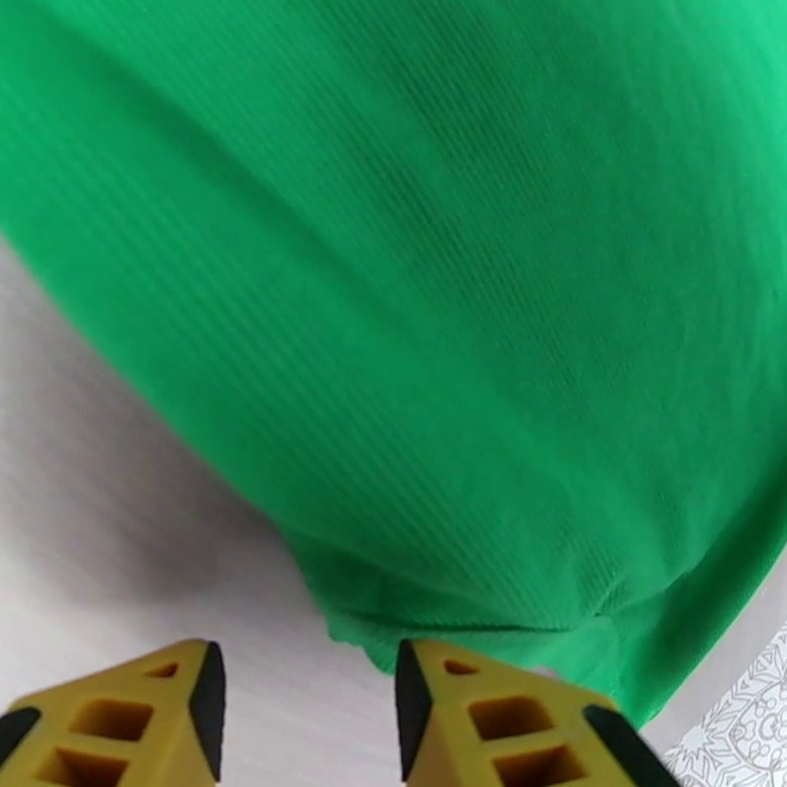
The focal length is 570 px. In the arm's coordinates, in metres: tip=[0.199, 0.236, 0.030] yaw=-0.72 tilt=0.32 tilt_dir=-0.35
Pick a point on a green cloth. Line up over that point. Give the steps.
Green cloth: at (479, 262)
Going straight down, the gripper lands at: (295, 588)
Offset right in the picture ~ 0.027 m
Offset up in the picture ~ 0.066 m
Picture right, in the arm's axes = (cos(yaw), sin(yaw)) = (cos(-0.72), sin(-0.72)) = (0.752, -0.659)
Picture up, in the arm's axes = (-sin(yaw), cos(yaw)) = (0.659, 0.752)
Move = offset right * picture right + offset up * picture up = 0.027 * (0.752, -0.659) + 0.066 * (0.659, 0.752) = (0.064, 0.032) m
Target = tip + move = (0.199, 0.236) + (0.064, 0.032) = (0.263, 0.268) m
Distance to move = sqrt(0.064**2 + 0.032**2) = 0.072 m
Lined up already (within 0.02 m)? 0.072 >= 0.02, so no
